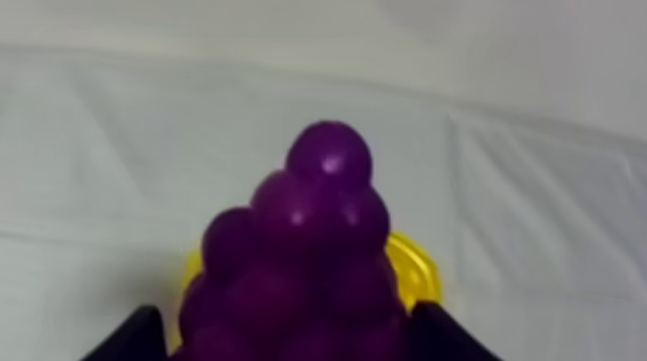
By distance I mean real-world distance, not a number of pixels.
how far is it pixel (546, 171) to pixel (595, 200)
In the real scene, pixel (546, 171) and pixel (595, 200) are separated by 71 mm, point to point.
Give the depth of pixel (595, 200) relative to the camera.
The range from the camera to pixel (595, 200) is 545 mm.
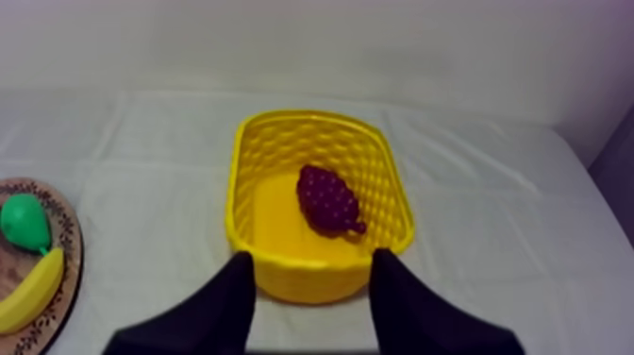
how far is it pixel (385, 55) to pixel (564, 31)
In the real scene, pixel (385, 55) and pixel (564, 31) are separated by 385 mm, point to point.
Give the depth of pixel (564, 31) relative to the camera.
The range from the camera to pixel (564, 31) is 578 mm.
